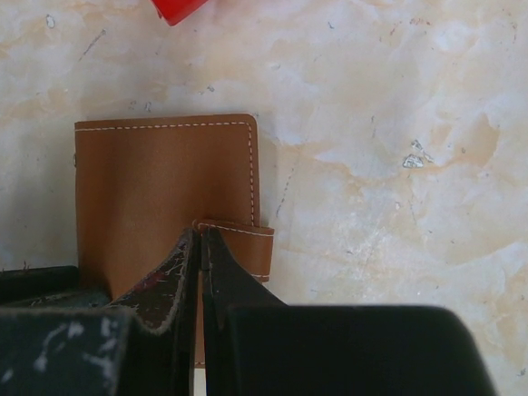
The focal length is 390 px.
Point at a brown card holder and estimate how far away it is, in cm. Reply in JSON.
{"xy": [166, 168], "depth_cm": 16.2}
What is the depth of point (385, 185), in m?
0.164
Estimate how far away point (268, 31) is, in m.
0.163
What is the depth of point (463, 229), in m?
0.162
